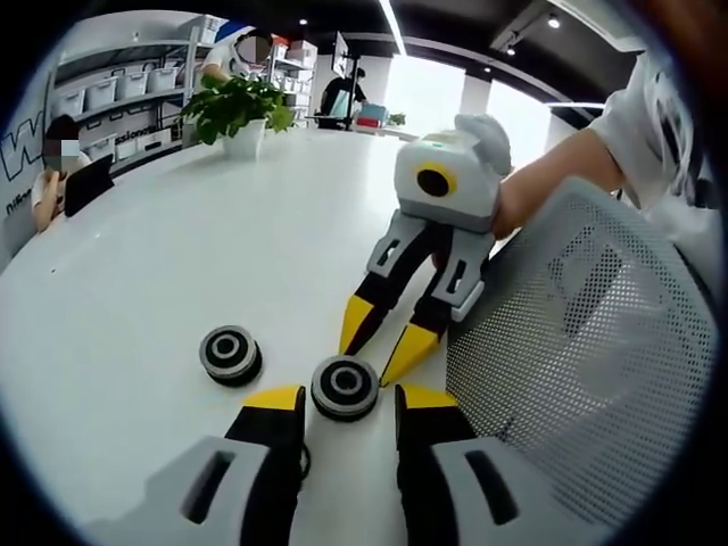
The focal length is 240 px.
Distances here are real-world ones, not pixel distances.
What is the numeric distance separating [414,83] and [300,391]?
5.762 meters

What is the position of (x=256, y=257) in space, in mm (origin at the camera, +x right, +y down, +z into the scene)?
(-116, -22, 250)

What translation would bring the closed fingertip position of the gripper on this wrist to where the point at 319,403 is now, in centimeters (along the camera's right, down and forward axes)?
(-2.8, 1.7, 1.4)

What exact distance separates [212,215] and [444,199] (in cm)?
33.5

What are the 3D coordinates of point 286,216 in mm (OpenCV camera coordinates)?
(-109, -89, 334)

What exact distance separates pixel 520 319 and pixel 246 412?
0.199 meters

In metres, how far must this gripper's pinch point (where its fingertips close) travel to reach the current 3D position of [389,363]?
0.040

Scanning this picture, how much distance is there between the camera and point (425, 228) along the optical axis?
0.612 ft

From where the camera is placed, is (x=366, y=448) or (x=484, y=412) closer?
(x=366, y=448)

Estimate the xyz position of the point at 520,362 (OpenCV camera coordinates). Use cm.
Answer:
(12.1, 6.4, 14.4)

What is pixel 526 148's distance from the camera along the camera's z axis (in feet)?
12.521

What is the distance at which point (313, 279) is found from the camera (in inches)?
9.28

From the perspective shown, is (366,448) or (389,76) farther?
(389,76)

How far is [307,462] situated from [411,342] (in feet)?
0.330

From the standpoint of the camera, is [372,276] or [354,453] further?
[372,276]

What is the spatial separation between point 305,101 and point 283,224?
457.7cm

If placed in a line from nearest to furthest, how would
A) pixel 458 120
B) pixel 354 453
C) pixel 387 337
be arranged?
1. pixel 354 453
2. pixel 458 120
3. pixel 387 337

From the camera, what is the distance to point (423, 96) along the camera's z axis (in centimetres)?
396.0

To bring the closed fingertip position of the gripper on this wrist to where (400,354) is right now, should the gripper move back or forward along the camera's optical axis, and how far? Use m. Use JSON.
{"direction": "forward", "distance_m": 0.034}

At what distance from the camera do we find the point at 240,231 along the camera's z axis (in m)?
0.288

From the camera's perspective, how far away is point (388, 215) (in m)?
0.382

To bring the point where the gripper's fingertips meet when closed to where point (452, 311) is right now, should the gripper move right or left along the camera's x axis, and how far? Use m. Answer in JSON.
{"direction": "right", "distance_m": 0.057}

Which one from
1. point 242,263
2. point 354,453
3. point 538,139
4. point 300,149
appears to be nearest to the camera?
point 354,453

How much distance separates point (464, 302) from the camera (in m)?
0.149

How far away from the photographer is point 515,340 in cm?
15.9

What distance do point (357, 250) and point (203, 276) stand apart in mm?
180

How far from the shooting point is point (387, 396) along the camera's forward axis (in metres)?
0.152
